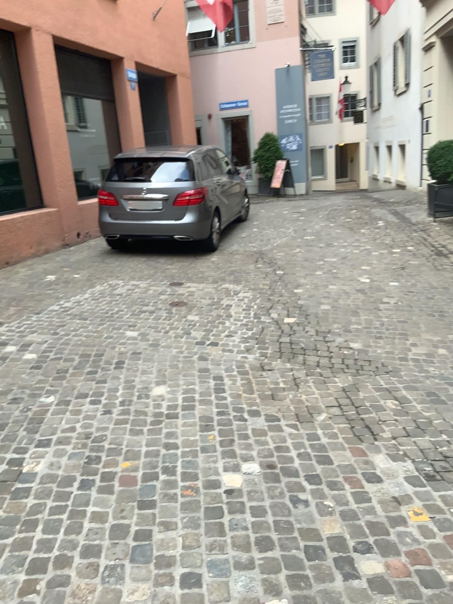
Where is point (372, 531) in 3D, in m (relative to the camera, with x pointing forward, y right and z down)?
(2.20, 0.64, 1.02)

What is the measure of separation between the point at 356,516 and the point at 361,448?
565mm

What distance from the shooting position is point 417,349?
4.17 meters

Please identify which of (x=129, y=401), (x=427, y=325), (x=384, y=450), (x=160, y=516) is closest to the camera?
(x=160, y=516)

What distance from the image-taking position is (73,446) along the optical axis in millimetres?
2773

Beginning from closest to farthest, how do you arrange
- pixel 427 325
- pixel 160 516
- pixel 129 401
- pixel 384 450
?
1. pixel 160 516
2. pixel 384 450
3. pixel 129 401
4. pixel 427 325

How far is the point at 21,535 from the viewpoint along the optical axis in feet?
7.02

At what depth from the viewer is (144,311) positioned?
16.3 feet

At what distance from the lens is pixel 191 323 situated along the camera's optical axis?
4.68 meters

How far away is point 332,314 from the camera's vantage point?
4.88 m

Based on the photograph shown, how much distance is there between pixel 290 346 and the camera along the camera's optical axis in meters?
4.18

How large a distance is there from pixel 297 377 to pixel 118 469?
154cm

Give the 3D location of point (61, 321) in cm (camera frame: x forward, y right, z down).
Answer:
(471, -153, 24)

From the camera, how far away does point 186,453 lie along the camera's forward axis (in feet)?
8.92

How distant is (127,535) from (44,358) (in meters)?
2.07

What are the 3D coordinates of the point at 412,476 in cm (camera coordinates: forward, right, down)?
(258, 95, 92)

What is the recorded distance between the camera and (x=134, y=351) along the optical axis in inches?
160

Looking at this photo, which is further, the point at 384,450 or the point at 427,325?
the point at 427,325

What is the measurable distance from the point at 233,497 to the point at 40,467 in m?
1.01

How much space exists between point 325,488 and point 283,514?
0.29 meters

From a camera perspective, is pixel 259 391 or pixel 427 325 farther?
pixel 427 325

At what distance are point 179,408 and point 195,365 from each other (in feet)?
2.16
